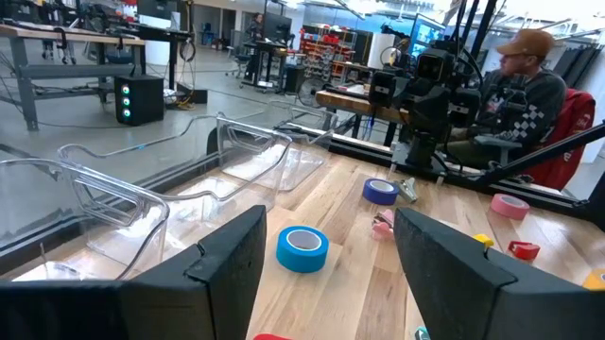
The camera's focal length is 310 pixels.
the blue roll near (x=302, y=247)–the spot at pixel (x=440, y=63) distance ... 15.7 inches
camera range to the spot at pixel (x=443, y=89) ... 19.9 inches
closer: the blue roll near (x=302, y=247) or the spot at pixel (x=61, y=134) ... The blue roll near (x=302, y=247)
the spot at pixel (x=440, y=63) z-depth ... 20.7 inches
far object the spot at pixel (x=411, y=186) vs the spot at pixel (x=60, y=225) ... The spot at pixel (x=411, y=186)
